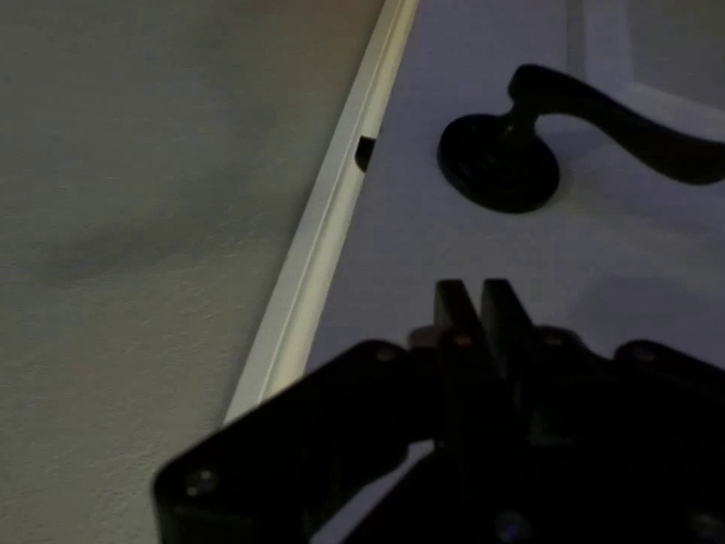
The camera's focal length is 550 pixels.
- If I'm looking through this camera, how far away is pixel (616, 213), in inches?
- Depth: 12.9 in.
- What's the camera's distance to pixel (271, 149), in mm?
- Looks like 562 mm.
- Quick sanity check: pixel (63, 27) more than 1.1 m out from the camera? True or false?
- false
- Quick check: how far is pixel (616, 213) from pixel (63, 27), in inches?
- 24.4 in or so.
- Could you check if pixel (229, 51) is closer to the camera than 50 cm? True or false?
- false
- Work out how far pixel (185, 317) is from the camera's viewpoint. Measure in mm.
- I'd estimate 457 mm.
